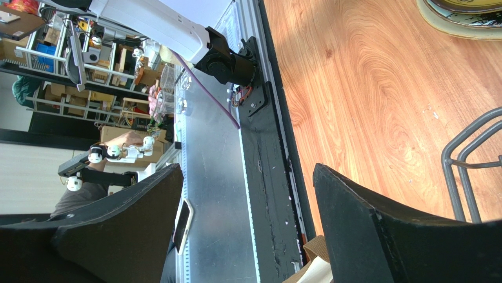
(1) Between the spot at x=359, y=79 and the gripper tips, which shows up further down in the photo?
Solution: the gripper tips
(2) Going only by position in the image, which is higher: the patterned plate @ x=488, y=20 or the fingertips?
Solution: the patterned plate @ x=488, y=20
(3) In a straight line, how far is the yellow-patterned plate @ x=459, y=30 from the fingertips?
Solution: 0.264 metres
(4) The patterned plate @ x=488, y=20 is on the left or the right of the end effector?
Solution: right
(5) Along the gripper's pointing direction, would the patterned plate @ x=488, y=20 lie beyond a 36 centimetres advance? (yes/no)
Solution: no
